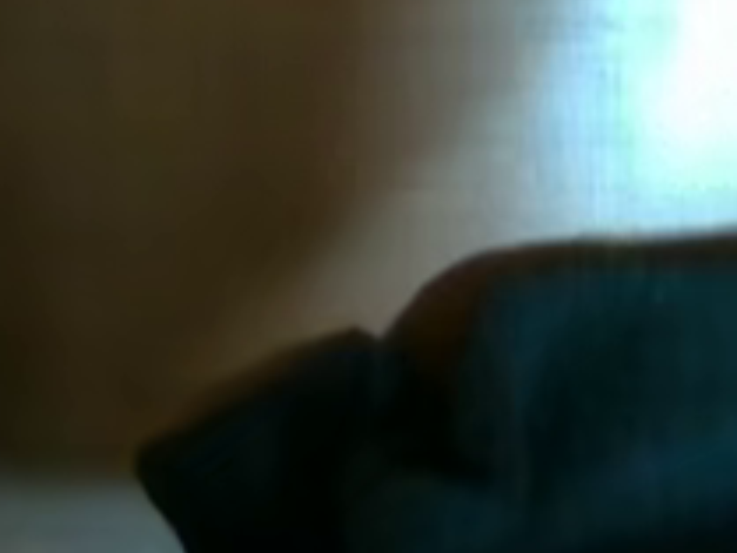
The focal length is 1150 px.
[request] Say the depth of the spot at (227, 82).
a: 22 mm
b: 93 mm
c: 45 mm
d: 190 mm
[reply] b
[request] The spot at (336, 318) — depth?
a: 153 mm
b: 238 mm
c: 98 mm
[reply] c
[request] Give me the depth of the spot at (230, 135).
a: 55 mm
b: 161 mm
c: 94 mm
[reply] c
